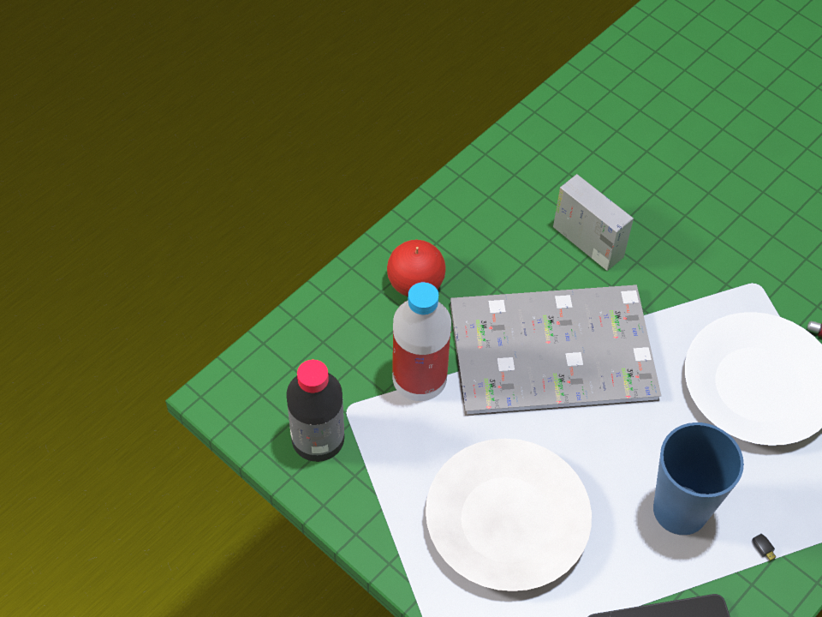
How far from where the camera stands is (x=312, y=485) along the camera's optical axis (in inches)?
56.32

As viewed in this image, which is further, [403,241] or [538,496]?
[403,241]

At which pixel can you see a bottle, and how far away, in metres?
(315, 412), 1.364 metres

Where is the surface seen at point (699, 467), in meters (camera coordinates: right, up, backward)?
(0.292, -0.160, -1.397)

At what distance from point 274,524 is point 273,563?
6.9 centimetres

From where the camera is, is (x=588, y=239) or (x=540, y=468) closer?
(x=540, y=468)

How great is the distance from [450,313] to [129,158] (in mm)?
1370

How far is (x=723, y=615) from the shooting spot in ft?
4.433

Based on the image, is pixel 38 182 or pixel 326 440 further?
pixel 38 182

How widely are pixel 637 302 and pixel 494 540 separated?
0.330 meters

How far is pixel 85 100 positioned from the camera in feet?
9.258

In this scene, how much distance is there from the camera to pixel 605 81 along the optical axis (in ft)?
5.721

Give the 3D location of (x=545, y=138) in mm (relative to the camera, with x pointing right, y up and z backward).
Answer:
(165, 208, -1691)

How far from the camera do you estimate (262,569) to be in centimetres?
227.3

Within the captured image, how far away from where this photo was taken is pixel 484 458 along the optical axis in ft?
4.705

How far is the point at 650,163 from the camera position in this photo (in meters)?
1.673

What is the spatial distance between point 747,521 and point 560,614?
0.222 m

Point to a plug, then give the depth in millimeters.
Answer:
[764, 546], 1392 millimeters

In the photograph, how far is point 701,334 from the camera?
151.5 cm
